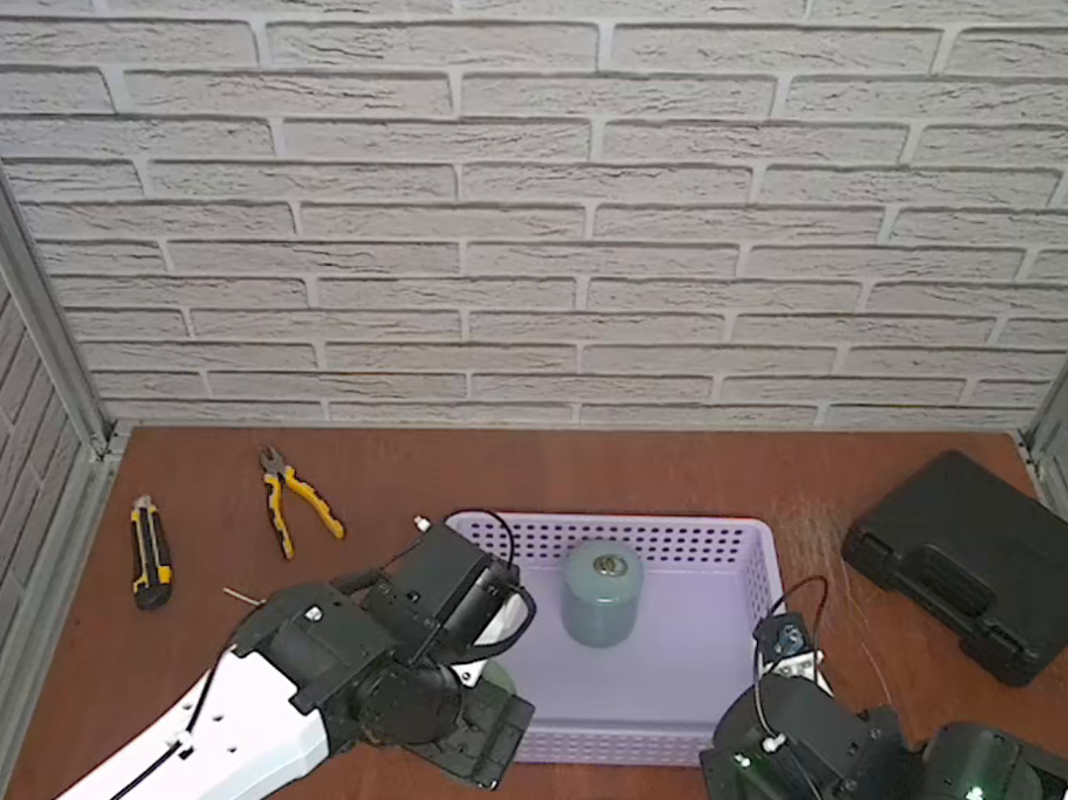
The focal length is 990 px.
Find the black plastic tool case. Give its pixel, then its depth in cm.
(1002, 580), 102.3 cm
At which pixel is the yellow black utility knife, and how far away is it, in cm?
(151, 555), 108.9 cm
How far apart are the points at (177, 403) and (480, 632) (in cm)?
78.0
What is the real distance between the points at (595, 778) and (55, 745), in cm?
52.6
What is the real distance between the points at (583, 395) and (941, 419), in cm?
46.0
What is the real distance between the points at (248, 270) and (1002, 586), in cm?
87.1
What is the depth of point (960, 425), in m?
1.254
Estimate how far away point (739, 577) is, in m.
1.077
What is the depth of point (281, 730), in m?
0.479
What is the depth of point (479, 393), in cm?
122.9
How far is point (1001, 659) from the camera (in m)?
0.988
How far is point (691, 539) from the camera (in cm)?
105.5
